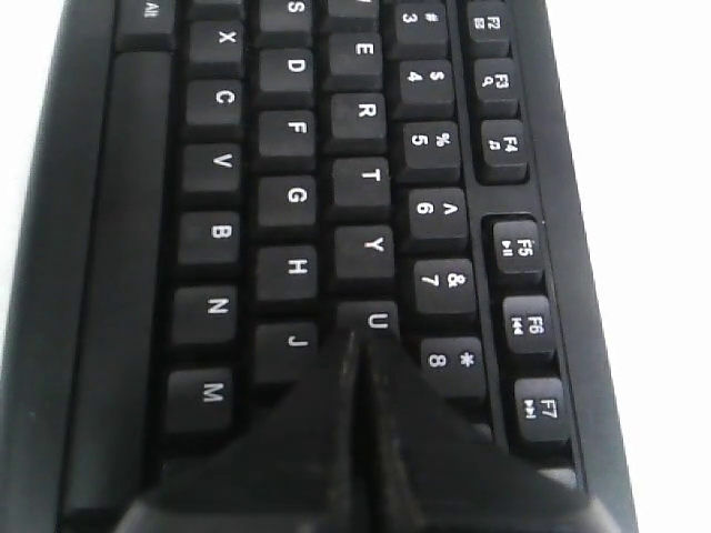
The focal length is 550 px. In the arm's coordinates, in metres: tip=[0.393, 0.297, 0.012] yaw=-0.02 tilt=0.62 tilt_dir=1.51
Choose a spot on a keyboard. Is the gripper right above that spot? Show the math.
Keyboard: pixel (268, 174)
Where the gripper would land: (360, 397)
Offset right in the picture ≈ -0.024 m
Offset up in the picture ≈ 0.055 m
Picture right, in the arm's axes = (cos(yaw), sin(yaw)) = (cos(-0.02), sin(-0.02)) = (1.000, -0.020)
Picture up, in the arm's axes = (-sin(yaw), cos(yaw)) = (0.020, 1.000)
Move = offset right × picture right + offset up × picture up = -0.024 × (1.000, -0.020) + 0.055 × (0.020, 1.000) = (-0.023, 0.055) m
Goal = tip + move = (0.393, 0.297) + (-0.023, 0.055) = (0.370, 0.352) m
Distance to move = √((-0.023)² + 0.055²) = 0.060 m
Lined up (within 0.02 m)? 0.060 ≥ 0.02, so no
